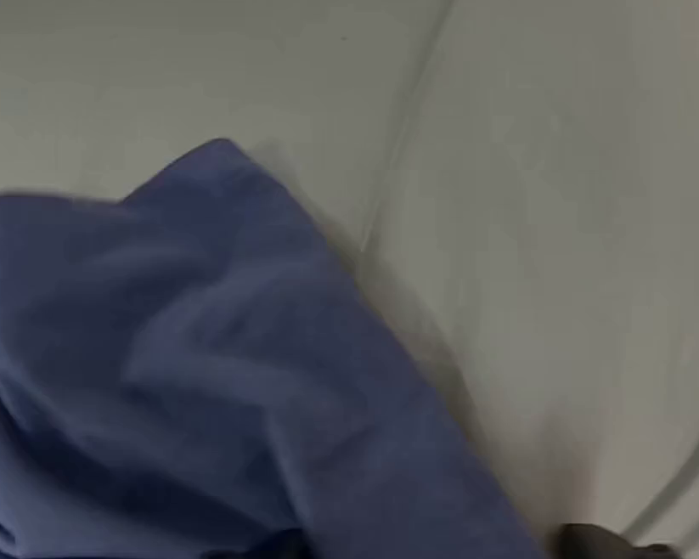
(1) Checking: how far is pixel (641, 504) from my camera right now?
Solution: It's 9 cm away.
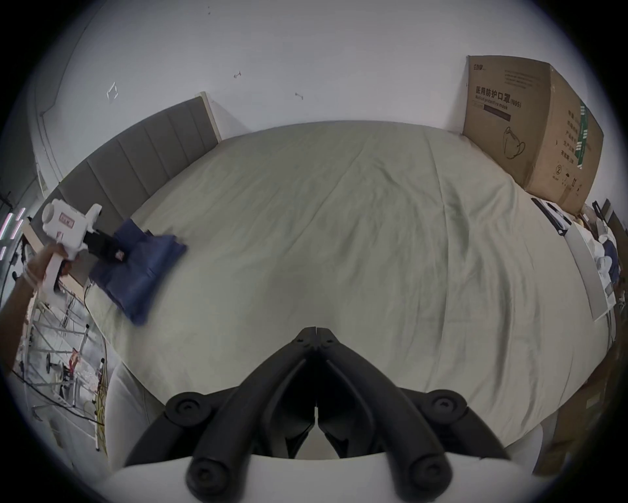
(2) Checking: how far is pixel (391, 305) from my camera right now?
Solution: It's 20 cm away.
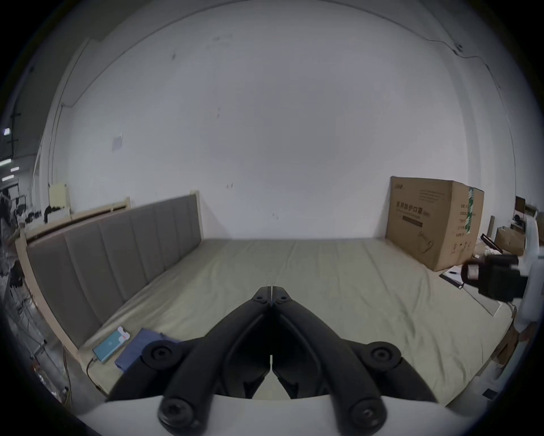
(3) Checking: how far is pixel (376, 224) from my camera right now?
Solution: It's 113 cm away.
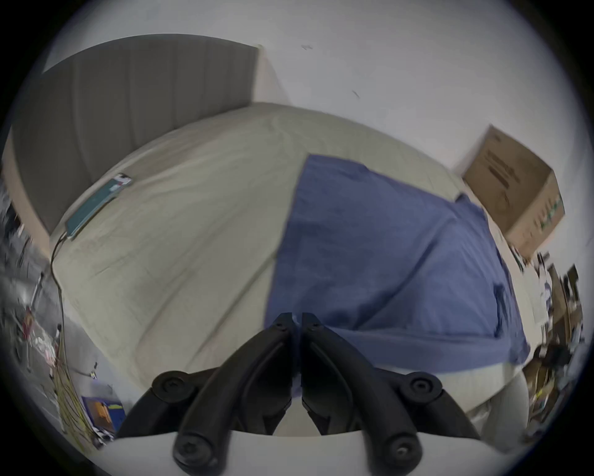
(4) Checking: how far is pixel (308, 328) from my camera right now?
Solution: It's 8 cm away.
